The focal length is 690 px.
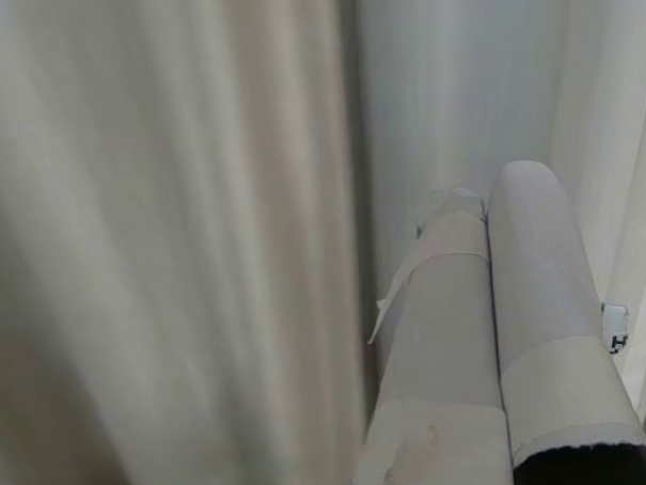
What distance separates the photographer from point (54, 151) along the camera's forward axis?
0.66m

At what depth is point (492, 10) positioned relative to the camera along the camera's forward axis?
49.9 cm

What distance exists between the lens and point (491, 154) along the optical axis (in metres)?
0.60

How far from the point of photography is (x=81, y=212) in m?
0.69

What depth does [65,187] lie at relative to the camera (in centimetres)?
67.5

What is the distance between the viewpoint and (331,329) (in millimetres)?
781

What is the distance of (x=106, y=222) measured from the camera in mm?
690
